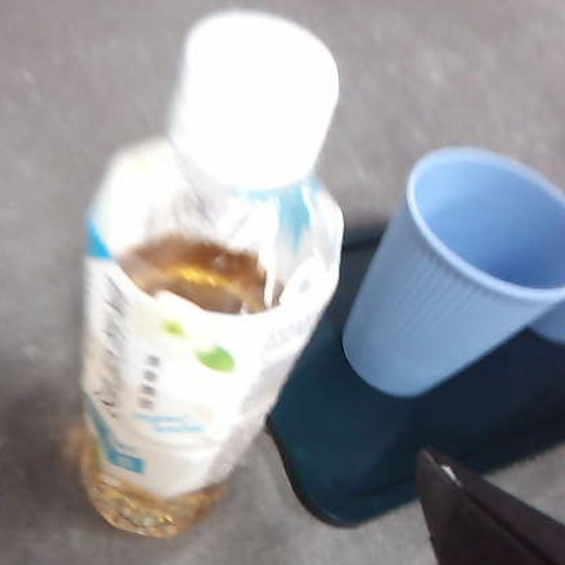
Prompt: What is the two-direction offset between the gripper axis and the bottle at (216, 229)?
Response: To line the gripper up with the bottle at (216, 229) in its own frame, it should move 0.1 cm to the right and 4.3 cm up.

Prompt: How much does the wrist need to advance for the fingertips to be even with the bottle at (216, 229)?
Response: Moving straight along its axis, the tool tip reaches the level of the bottle at (216, 229) after 3.1 cm.

